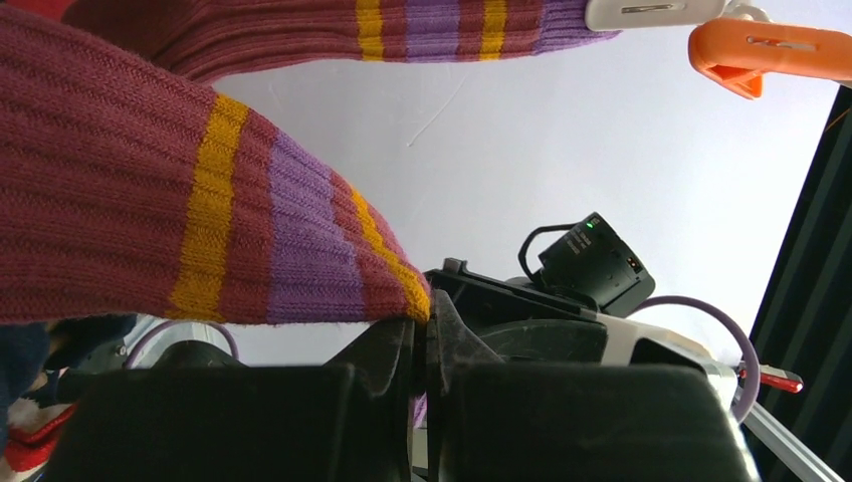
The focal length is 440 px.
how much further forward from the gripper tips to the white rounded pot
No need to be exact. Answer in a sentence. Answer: I don't see the white rounded pot anywhere in the frame.
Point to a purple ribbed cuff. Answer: 309,241
